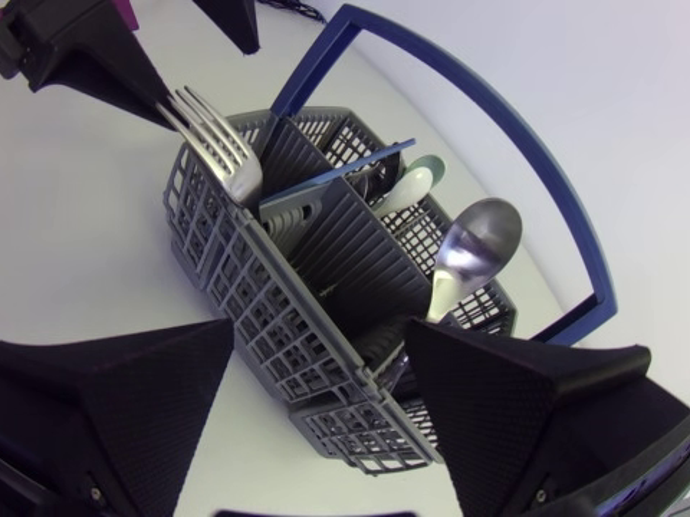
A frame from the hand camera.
The distance from the camera to the basket at pixel 262,323 is 18.0 cm.
Comparing how far the surface at 477,19 and the pale green utensil at pixel 436,167 are from the camera, the farther is the surface at 477,19.
Ranking the surface at 575,257 and the surface at 285,319 by depth, the farther comes out as the surface at 575,257.
Between the steel spoon at pixel 476,239 and the surface at 97,6, the one lying at greater depth is the steel spoon at pixel 476,239.
The surface at 373,58 and the surface at 249,12 differ in depth, and the closer of them is the surface at 249,12.
The Euclidean distance from the surface at 285,319 to the pale green utensil at pixel 436,167 measures 15.4 cm.
